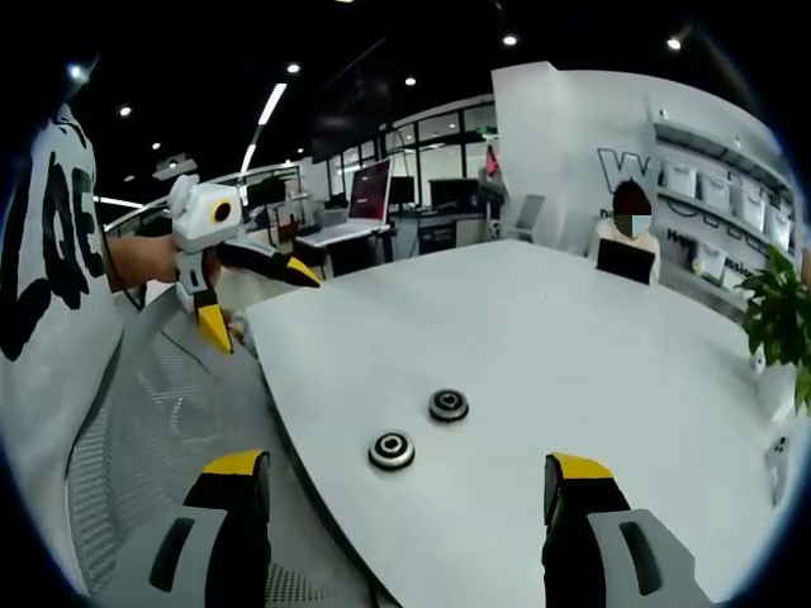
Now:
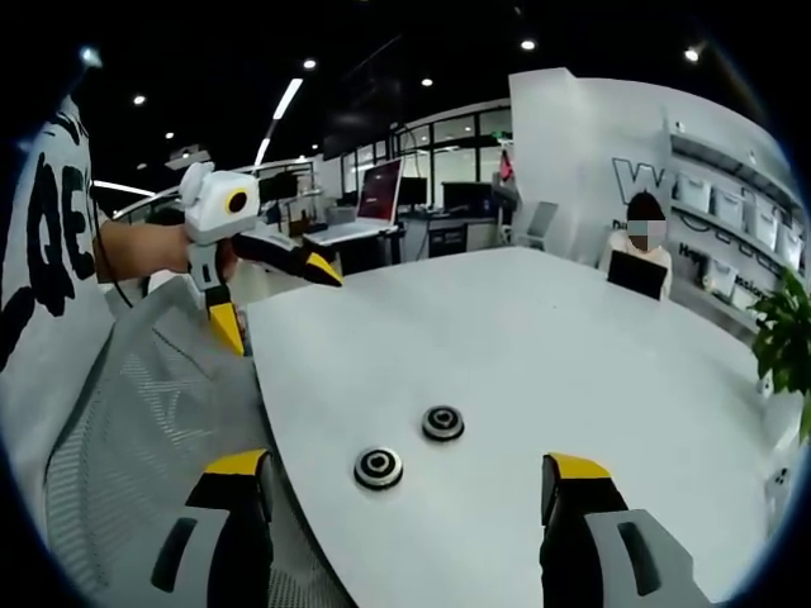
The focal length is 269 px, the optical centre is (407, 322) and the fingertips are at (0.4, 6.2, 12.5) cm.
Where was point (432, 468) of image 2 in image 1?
[441, 448]
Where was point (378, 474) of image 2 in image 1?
[391, 455]
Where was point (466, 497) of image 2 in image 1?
[476, 472]
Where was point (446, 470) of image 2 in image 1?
[454, 450]
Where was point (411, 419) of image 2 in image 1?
[418, 404]
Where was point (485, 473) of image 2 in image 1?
[492, 449]
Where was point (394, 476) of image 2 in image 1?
[407, 457]
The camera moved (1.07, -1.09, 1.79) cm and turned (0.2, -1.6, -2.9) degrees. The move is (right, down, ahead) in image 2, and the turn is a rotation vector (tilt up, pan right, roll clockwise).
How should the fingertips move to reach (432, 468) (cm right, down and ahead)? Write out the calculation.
Match in image 1: (441, 448)
Lens distortion: too large to triangulate
Depth: about 22.9 cm
Right of the camera: about 2.4 cm
Down from the camera: about 13.8 cm
From the fingertips = (right, down, depth) - fingertips = (2.4, 13.8, 22.9) - (0.4, 6.2, 12.5) = (2.0, 7.6, 10.4) cm
Between the fingers? no
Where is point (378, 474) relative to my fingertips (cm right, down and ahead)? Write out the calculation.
Match in image 1: (391, 455)
Lens distortion: too large to triangulate
Depth: about 20.4 cm
Right of the camera: about -2.5 cm
Down from the camera: about 13.0 cm
From the fingertips = (right, down, depth) - fingertips = (-2.5, 13.0, 20.4) - (0.4, 6.2, 12.5) = (-2.9, 6.8, 7.9) cm
Between the fingers? no
